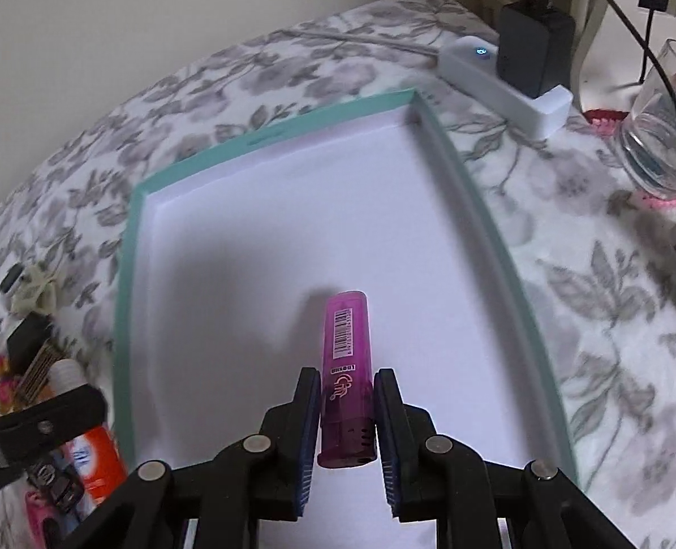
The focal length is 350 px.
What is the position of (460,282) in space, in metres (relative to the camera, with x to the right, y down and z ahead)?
(0.068, 0.004, 0.184)

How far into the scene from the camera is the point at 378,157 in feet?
0.764

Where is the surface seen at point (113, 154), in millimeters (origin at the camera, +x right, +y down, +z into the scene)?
(-261, -141, 326)

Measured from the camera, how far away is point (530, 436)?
5.57 inches

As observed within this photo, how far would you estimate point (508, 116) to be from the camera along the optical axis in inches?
8.94

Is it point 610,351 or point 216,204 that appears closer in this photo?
point 610,351

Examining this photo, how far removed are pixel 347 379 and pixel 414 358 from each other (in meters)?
0.062

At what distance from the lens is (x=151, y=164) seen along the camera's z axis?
29.5 centimetres

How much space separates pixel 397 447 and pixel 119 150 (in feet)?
1.344

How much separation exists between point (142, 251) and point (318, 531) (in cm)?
22.3

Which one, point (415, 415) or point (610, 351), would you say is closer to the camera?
point (415, 415)

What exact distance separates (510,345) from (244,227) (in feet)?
0.597

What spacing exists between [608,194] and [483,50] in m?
0.154

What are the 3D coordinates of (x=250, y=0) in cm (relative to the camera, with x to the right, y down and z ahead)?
(-11.4, -35.6, 33.6)

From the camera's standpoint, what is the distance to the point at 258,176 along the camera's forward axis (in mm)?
248

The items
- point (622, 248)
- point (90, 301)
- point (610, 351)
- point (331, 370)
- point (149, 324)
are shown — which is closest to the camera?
point (331, 370)

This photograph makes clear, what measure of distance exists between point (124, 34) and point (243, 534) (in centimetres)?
53.0

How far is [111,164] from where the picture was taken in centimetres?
31.9

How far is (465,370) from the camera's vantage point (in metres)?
0.164

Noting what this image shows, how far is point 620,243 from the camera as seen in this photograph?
6.74 inches

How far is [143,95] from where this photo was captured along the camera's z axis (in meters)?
0.379

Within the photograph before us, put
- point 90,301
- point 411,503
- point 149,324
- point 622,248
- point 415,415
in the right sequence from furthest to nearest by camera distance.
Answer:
point 90,301 → point 149,324 → point 622,248 → point 415,415 → point 411,503

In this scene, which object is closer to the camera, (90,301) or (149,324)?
(149,324)
